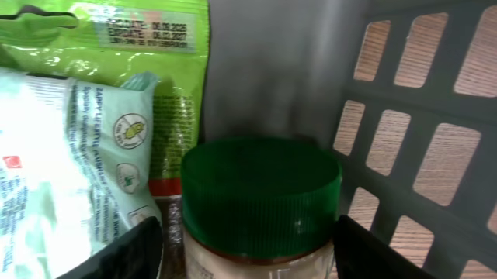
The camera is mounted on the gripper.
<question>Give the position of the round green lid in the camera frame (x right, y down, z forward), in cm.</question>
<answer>(0.4, 1.3, 8.1)</answer>
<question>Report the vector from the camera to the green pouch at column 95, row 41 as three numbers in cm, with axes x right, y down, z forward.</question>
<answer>(-6.4, -4.1, 10.4)</answer>
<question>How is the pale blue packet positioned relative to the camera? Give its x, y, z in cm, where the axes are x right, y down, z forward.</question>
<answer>(-6.1, 2.1, 8.8)</answer>
